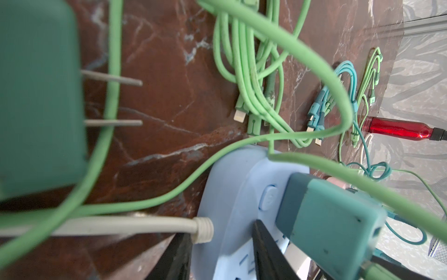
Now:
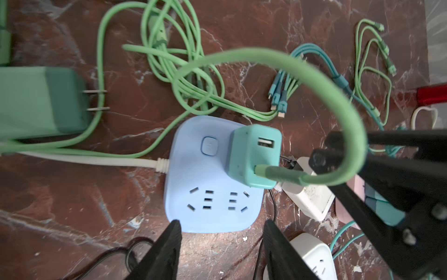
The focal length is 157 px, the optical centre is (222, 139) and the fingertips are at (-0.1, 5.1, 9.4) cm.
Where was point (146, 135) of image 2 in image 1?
[181, 155]
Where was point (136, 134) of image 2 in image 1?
[167, 153]
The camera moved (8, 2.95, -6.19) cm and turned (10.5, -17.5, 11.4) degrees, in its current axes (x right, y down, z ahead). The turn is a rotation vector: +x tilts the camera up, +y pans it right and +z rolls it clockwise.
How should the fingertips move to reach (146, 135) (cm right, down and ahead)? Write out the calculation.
Same point in image 1: (181, 155)
Lens distortion: small
Corrected for the turn = (181, 155) rotated by (-10.5, 17.5, -11.4) degrees = (236, 187)
Disparity in x = 236 - 146 = 90 px
Pixels from centre = 236 - 222 = 14 px
Depth = (focal length × move right - pixels from centre × move ahead) / disparity = (157 × 8 - 14 × (-6.19)) / 90 = (1256 - (-86.66)) / 90 = 1342.66 / 90 = 14.9 cm
Right of the camera = (x - centre x) × depth / focal length = (146 - 222) × 14.9 / 157 = -7.2 cm
Down from the camera = (y - centre y) × depth / focal length = (135 - 139) × 14.9 / 157 = -0.4 cm
From the fingertips = (right, down, depth) - fingertips = (-7.2, -0.4, 14.9) - (-0.1, 5.1, 9.4) = (-7.1, -5.5, 5.5) cm
Between the fingers? no
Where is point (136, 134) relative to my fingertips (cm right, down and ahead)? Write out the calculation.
Same point in image 1: (167, 153)
Lens distortion: small
Corrected for the turn = (167, 153) rotated by (-10.5, 17.5, -11.4) degrees = (222, 187)
Disparity in x = 222 - 136 = 86 px
Pixels from centre = 222 - 222 = 0 px
Depth = (focal length × move right - pixels from centre × move ahead) / disparity = (157 × 8 - 0 × (-6.19)) / 86 = (1256 - 0) / 86 = 1256 / 86 = 14.6 cm
Right of the camera = (x - centre x) × depth / focal length = (136 - 222) × 14.6 / 157 = -8.0 cm
Down from the camera = (y - centre y) × depth / focal length = (134 - 139) × 14.6 / 157 = -0.5 cm
From the fingertips = (right, down, depth) - fingertips = (-8.0, -0.5, 14.6) - (-0.1, 5.1, 9.4) = (-7.9, -5.6, 5.2) cm
Between the fingers? no
